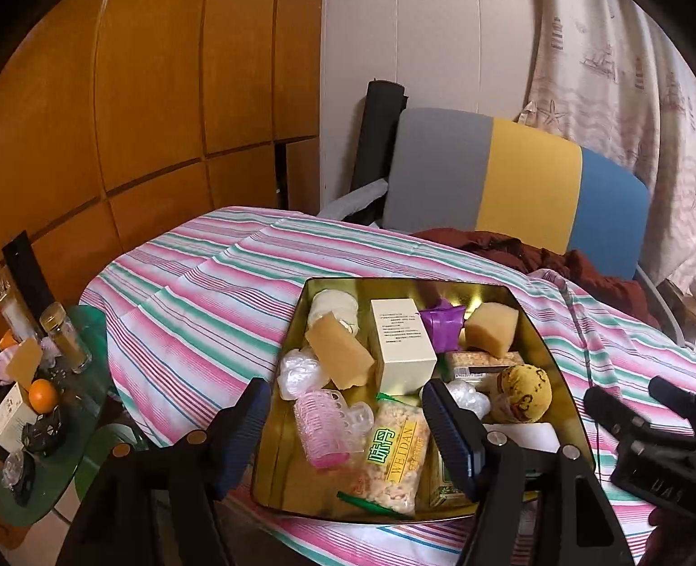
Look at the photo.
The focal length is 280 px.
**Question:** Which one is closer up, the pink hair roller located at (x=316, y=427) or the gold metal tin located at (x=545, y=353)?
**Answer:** The pink hair roller.

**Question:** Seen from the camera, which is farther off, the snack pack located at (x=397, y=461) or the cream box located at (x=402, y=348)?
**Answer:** The cream box.

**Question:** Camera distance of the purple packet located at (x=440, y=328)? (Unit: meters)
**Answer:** 0.278 metres.

